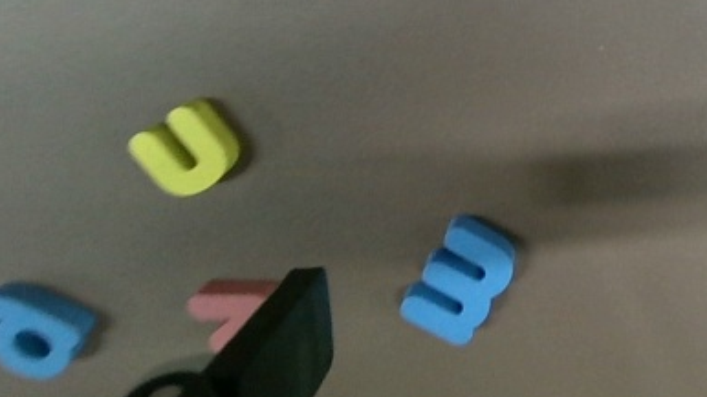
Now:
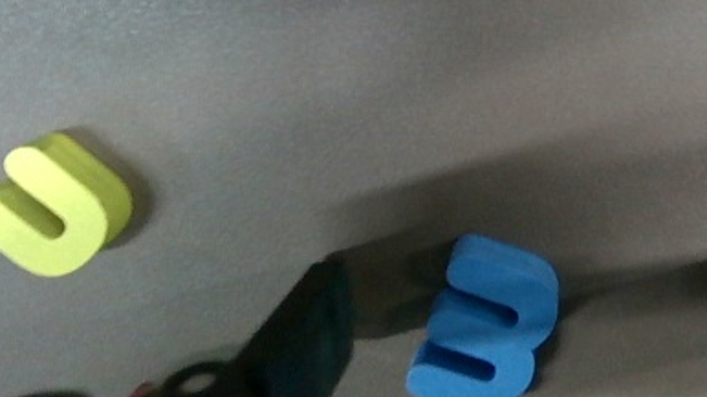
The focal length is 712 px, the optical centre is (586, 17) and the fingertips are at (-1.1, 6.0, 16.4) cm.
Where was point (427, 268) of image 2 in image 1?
[430, 232]
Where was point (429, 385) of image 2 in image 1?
[416, 311]
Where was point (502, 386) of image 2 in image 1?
[465, 320]
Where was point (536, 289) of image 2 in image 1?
[500, 258]
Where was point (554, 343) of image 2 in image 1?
[506, 295]
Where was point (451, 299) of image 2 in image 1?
[443, 255]
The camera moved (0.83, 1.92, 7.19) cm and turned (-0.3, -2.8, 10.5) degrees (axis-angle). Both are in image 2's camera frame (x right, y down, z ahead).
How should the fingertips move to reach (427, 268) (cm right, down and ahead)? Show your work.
Match in image 1: (430, 232)
Lens distortion: small
Corrected for the turn = (430, 232) rotated by (0.3, 2.8, -10.5) degrees = (507, 248)
Shift in x = 507 - 427 = 80 px
Pixels from centre = 507 - 586 = -79 px
Depth = (focal length × move right - pixels from centre × move ahead) / shift = (712 × 0.83 - (-79) × 7.19) / 80 = (590.96 - (-568.01)) / 80 = 1158.97 / 80 = 14.5 cm
Right of the camera = (x - centre x) × depth / focal length = (427 - 586) × 14.5 / 712 = -3.2 cm
Down from the camera = (y - centre y) × depth / focal length = (268 - 17) × 14.5 / 712 = 5.1 cm
From the fingertips = (right, down, depth) - fingertips = (-3.2, 5.1, 14.5) - (-1.1, 6.0, 16.4) = (-2.1, -0.9, -1.9) cm
Between the fingers? maybe
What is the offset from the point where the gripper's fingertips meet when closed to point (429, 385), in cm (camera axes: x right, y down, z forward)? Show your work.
Match in image 1: (416, 311)
Lens distortion: small
Corrected for the turn = (416, 311) rotated by (0.3, 2.8, -10.5) degrees = (508, 327)
Shift in x = 508 - 429 = 79 px
Pixels from centre = 508 - 586 = -78 px
Depth = (focal length × move right - pixels from centre × move ahead) / shift = (712 × 0.83 - (-78) × 7.19) / 79 = (590.96 - (-560.82)) / 79 = 1151.78 / 79 = 14.6 cm
Right of the camera = (x - centre x) × depth / focal length = (429 - 586) × 14.6 / 712 = -3.2 cm
Down from the camera = (y - centre y) × depth / focal length = (385 - 17) × 14.6 / 712 = 7.5 cm
From the fingertips = (right, down, depth) - fingertips = (-3.2, 7.5, 14.6) - (-1.1, 6.0, 16.4) = (-2.1, 1.5, -1.8) cm
Between the fingers? maybe
